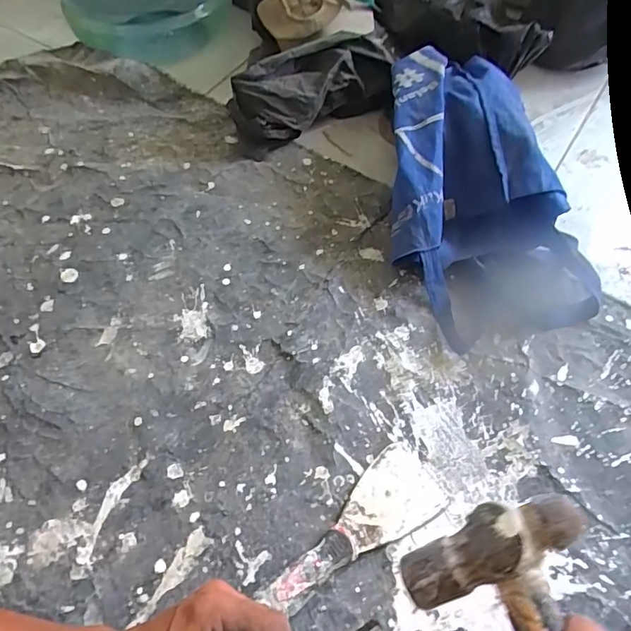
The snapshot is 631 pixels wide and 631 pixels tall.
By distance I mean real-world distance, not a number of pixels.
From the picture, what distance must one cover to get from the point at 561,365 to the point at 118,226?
0.536 metres

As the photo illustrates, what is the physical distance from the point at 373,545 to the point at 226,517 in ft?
0.424

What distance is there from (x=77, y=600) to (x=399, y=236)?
0.457m

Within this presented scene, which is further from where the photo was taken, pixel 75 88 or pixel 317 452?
pixel 75 88

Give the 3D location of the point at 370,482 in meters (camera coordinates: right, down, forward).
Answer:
(0.050, 0.151, 0.449)

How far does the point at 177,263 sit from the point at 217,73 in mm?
440

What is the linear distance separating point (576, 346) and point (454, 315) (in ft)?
0.415

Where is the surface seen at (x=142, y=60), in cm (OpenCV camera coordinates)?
(-25.8, -38.1, 74.2)

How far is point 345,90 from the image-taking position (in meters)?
0.683

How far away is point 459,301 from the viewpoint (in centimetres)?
55.0

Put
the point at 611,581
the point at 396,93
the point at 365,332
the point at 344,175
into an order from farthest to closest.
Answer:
the point at 344,175 → the point at 396,93 → the point at 365,332 → the point at 611,581

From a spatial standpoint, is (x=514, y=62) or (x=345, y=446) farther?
(x=514, y=62)

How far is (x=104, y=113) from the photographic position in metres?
0.731

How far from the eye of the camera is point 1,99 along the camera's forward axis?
2.386 ft

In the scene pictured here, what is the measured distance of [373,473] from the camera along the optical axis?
454 millimetres

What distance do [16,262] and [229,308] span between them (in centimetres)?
26.8

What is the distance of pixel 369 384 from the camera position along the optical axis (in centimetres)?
50.2

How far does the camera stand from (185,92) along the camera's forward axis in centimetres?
72.5

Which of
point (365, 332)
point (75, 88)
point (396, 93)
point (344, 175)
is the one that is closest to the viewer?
point (365, 332)

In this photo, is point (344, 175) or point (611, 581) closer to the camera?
point (611, 581)

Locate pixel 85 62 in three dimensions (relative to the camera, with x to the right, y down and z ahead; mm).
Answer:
(-353, -389, 763)

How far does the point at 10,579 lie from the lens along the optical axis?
0.413 meters

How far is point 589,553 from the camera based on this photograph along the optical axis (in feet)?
1.376
